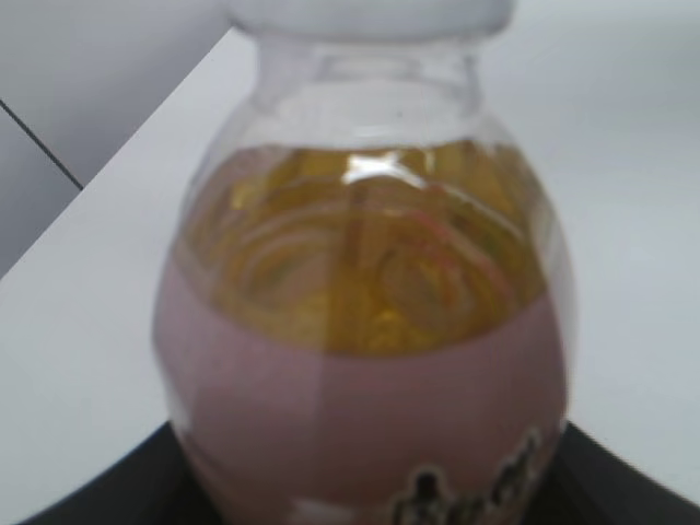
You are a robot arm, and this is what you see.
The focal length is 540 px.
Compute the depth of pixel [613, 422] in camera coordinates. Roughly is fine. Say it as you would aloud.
Twenty-two centimetres

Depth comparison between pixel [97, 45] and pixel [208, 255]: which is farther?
Pixel [97, 45]

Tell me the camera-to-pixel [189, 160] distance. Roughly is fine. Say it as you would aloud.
Forty-six centimetres

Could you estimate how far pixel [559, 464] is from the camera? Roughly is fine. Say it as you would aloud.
Eight centimetres

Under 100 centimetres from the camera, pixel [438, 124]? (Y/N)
Y

